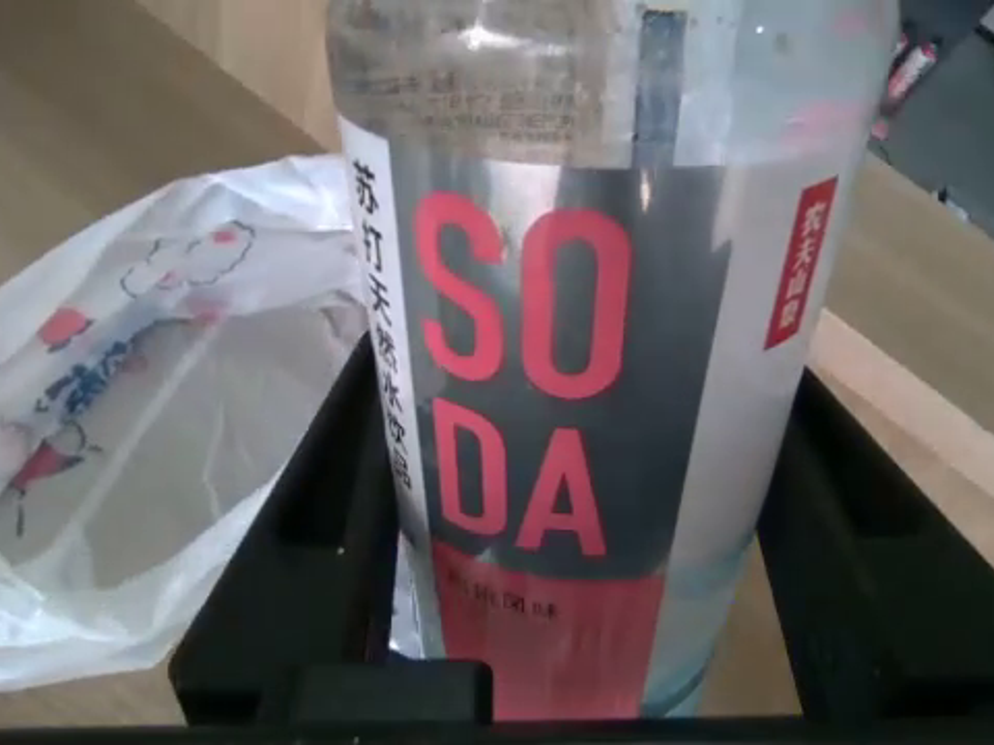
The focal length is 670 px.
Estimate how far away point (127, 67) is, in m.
0.597
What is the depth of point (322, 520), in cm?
9.2
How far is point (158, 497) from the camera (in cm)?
39.7
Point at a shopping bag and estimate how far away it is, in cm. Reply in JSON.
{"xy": [92, 456], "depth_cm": 40.0}
